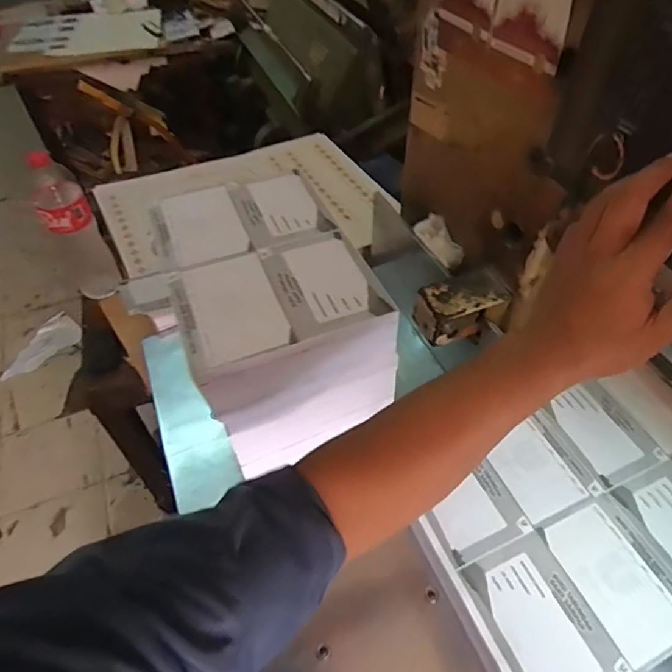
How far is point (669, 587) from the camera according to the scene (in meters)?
0.509

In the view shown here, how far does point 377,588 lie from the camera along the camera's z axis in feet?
1.818

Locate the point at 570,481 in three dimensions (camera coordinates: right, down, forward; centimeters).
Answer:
(29.2, 18.0, 59.1)

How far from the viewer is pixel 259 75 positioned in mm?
1809

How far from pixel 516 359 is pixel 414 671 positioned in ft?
1.289

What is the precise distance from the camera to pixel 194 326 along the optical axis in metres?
0.486

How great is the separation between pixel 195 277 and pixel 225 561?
336 millimetres

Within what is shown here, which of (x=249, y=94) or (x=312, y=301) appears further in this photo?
(x=249, y=94)

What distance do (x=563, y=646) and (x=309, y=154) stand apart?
1.050 meters

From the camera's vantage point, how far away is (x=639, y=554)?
0.530 meters

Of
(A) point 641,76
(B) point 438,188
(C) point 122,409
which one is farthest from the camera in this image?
(C) point 122,409

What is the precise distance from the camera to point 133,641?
0.218 m

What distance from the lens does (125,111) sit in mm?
1963

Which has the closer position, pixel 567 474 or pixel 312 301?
pixel 312 301

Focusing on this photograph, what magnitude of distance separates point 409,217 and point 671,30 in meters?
0.510

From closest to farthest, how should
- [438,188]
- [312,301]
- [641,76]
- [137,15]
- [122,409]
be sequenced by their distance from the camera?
[641,76] < [312,301] < [438,188] < [122,409] < [137,15]

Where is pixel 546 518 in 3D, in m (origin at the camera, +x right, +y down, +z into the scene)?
(0.247, 0.214, 0.560)

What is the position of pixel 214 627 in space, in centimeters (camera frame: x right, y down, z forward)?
(-6.2, 14.9, 24.9)

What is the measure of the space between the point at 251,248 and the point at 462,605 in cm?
46.2

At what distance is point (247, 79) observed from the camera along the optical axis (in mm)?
1887

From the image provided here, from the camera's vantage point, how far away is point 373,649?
20.97 inches

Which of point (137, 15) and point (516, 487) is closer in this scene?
point (516, 487)

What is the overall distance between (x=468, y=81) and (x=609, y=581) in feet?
1.932
